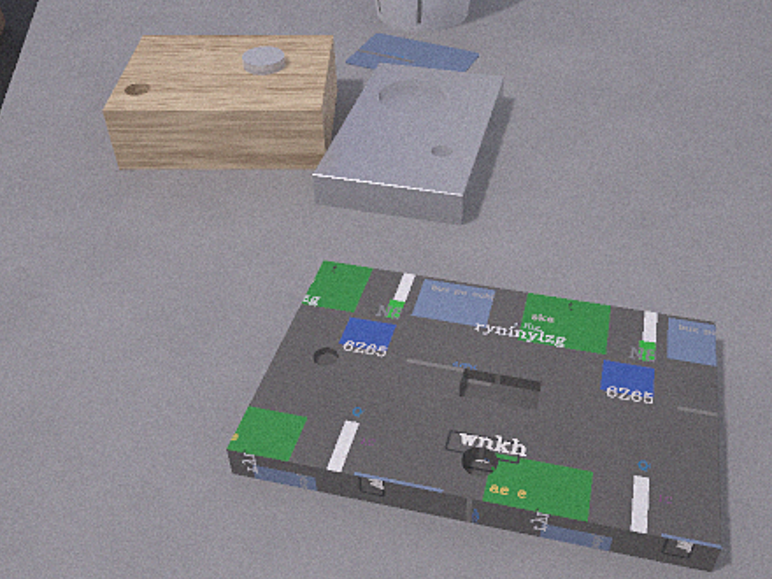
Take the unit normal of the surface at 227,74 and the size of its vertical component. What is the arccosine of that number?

0 deg

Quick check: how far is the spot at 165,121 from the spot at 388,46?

8.2 inches

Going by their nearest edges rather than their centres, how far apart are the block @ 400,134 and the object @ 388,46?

0.7 inches

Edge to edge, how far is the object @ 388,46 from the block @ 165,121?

1.5 inches

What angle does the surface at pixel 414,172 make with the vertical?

90 deg

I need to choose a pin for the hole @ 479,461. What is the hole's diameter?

0.6 inches

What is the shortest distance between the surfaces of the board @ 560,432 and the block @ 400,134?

2.6 inches

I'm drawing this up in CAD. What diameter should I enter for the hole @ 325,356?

0.4 inches

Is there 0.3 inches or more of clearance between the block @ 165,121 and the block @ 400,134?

no

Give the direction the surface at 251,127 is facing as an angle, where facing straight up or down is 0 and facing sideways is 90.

90 deg

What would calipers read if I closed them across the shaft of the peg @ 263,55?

1.0 inches

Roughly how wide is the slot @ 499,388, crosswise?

0.6 inches

